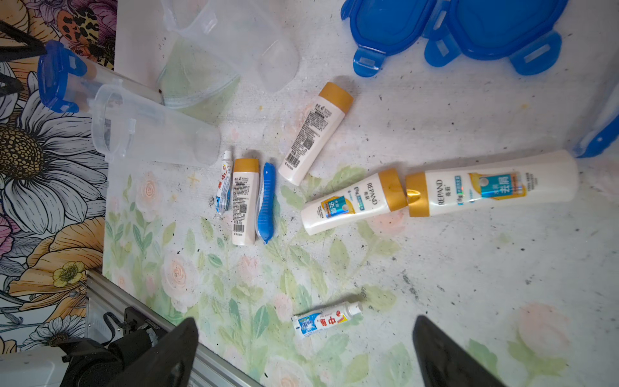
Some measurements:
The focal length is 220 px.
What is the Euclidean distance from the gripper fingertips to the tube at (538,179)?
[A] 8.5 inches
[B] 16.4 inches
[A] 8.5 inches
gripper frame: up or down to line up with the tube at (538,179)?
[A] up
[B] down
[A] up
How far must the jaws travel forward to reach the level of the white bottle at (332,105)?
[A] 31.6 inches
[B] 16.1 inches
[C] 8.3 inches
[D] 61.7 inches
[C] 8.3 inches
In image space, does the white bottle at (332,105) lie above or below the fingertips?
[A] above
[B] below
[A] above
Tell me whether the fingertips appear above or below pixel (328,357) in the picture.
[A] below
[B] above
[B] above
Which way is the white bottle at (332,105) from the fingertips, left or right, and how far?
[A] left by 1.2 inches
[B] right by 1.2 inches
[B] right by 1.2 inches
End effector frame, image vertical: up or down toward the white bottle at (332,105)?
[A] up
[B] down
[A] up
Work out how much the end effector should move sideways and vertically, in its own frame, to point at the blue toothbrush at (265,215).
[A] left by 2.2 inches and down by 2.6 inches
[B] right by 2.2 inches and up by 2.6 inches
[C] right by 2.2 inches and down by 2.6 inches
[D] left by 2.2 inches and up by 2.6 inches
[A] left by 2.2 inches and down by 2.6 inches
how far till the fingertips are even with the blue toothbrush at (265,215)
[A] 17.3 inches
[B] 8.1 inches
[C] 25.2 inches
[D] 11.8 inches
[B] 8.1 inches
